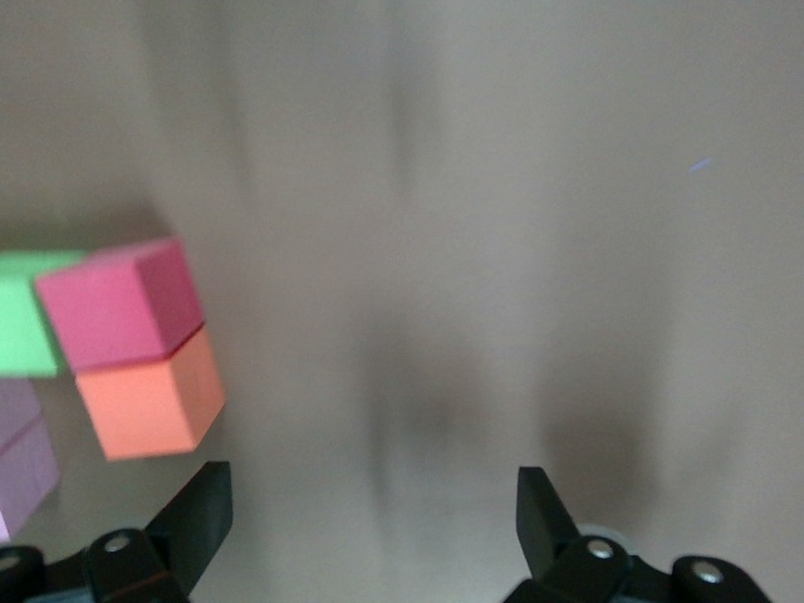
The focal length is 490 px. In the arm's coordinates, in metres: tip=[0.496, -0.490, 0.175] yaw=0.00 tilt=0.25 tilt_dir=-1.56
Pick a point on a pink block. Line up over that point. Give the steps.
Pink block: at (123, 307)
Where the gripper would land: (388, 306)
Error right in the picture ≈ -0.151 m
Error up in the picture ≈ 0.024 m
Picture right, in the arm's axes = (cos(yaw), sin(yaw)) = (cos(0.00), sin(0.00)) = (1.000, 0.000)
Picture up, in the arm's axes = (-sin(yaw), cos(yaw)) = (0.000, 1.000)
Move = error right × picture right + error up × picture up = -0.151 × (1.000, 0.000) + 0.024 × (0.000, 1.000) = (-0.151, 0.024) m
New position = tip + move = (0.496, -0.490) + (-0.151, 0.024) = (0.345, -0.466) m
Distance to move = √((-0.151)² + 0.024²) = 0.153 m
Already lined up (within 0.02 m)? 0.153 ≥ 0.02, so no
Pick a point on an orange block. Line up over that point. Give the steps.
Orange block: at (152, 408)
Where the gripper would land: (388, 306)
Error right in the picture ≈ -0.147 m
Error up in the picture ≈ -0.043 m
Picture right, in the arm's axes = (cos(yaw), sin(yaw)) = (cos(0.00), sin(0.00)) = (1.000, 0.000)
Picture up, in the arm's axes = (-sin(yaw), cos(yaw)) = (0.000, 1.000)
Move = error right × picture right + error up × picture up = -0.147 × (1.000, 0.000) + (-0.043) × (0.000, 1.000) = (-0.147, -0.043) m
New position = tip + move = (0.496, -0.490) + (-0.147, -0.043) = (0.349, -0.533) m
Distance to move = √((-0.147)² + (-0.043)²) = 0.153 m
Already lined up (within 0.02 m)? 0.153 ≥ 0.02, so no
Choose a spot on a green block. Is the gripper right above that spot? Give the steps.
Green block: at (29, 344)
Where the gripper would land: (388, 306)
Error right in the picture ≈ -0.212 m
Error up in the picture ≈ 0.002 m
Picture right, in the arm's axes = (cos(yaw), sin(yaw)) = (cos(0.00), sin(0.00)) = (1.000, 0.000)
Picture up, in the arm's axes = (-sin(yaw), cos(yaw)) = (0.000, 1.000)
Move = error right × picture right + error up × picture up = -0.212 × (1.000, 0.000) + 0.002 × (0.000, 1.000) = (-0.212, 0.002) m
New position = tip + move = (0.496, -0.490) + (-0.212, 0.002) = (0.284, -0.488) m
Distance to move = √((-0.212)² + 0.002²) = 0.212 m
Lined up (within 0.02 m)? 0.212 ≥ 0.02, so no
